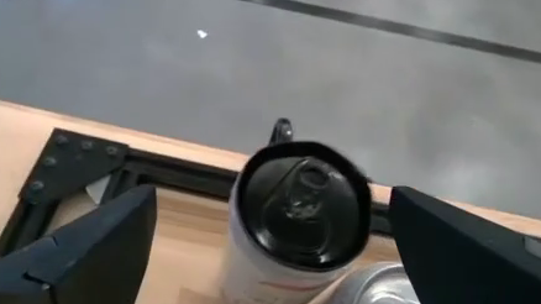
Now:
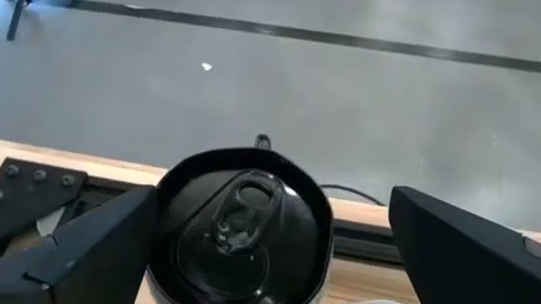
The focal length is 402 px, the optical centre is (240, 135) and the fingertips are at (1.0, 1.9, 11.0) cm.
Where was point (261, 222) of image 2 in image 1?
[321, 198]
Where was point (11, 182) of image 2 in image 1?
[61, 150]
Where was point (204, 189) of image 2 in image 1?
[276, 171]
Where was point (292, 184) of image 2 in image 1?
[341, 171]
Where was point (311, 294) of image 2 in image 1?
[355, 255]
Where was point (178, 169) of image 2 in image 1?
[257, 156]
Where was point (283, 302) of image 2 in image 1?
[334, 257]
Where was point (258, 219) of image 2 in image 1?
[319, 196]
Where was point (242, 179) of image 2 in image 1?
[305, 165]
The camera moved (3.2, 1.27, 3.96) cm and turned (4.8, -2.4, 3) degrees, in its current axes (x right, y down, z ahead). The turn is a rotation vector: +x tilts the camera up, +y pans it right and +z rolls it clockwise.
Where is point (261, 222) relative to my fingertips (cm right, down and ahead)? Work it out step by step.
Match in image 1: (321, 198)
Lens distortion: small
With the camera's turn undone = (321, 198) rotated by (-4.8, 2.4, -3) degrees = (344, 229)
Shift in x = 344 - 261 = 83 px
Pixels from centre = 344 - 240 = 104 px
Depth = (focal length · move right - pixels from centre · move ahead) / shift = (402 · 3.2 - 104 · 3.96) / 83 = (1286.4 - 411.84) / 83 = 874.56 / 83 = 10.5 cm
Right of the camera = (x - centre x) · depth / focal length = (261 - 240) · 10.5 / 402 = 0.5 cm
Down from the camera = (y - centre y) · depth / focal length = (222 - 135) · 10.5 / 402 = 2.3 cm
From the fingertips = (right, down, depth) - fingertips = (0.5, 2.3, 10.5) - (1.0, 1.9, 11.0) = (-0.5, 0.4, -0.5) cm
Between the fingers? yes
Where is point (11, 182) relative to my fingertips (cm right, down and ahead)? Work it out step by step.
Match in image 1: (61, 150)
Lens distortion: small
With the camera's turn undone = (61, 150) rotated by (-4.8, 2.4, -3) degrees = (81, 192)
Shift in x = 81 - 11 = 70 px
Pixels from centre = 81 - 240 = -159 px
Depth = (focal length · move right - pixels from centre · move ahead) / shift = (402 · 3.2 - (-159) · 3.96) / 70 = (1286.4 - (-629.64)) / 70 = 1916.04 / 70 = 27.4 cm
Right of the camera ≈ -15.8 cm
Down from the camera ≈ 3.2 cm
From the fingertips = (right, down, depth) - fingertips = (-15.8, 3.2, 27.4) - (1.0, 1.9, 11.0) = (-16.8, 1.3, 16.4) cm
Between the fingers? no
